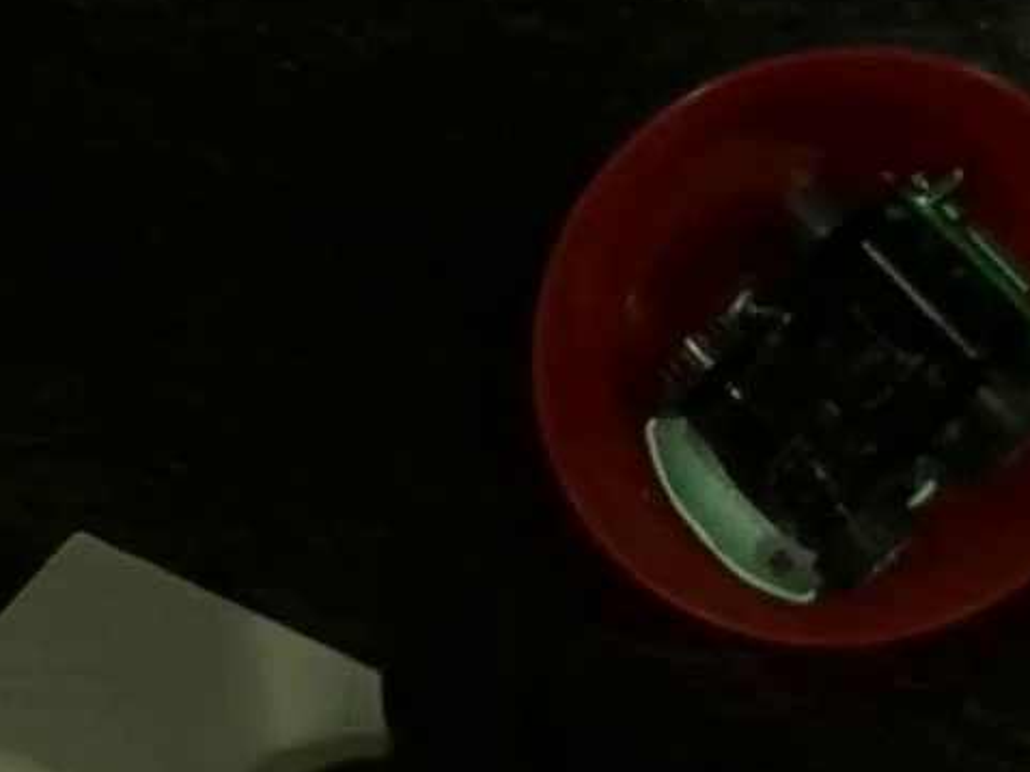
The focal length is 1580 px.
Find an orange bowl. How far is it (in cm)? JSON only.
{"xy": [615, 281], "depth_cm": 33.1}
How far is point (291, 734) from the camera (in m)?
0.344
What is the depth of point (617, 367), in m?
0.337
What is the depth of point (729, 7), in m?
0.324
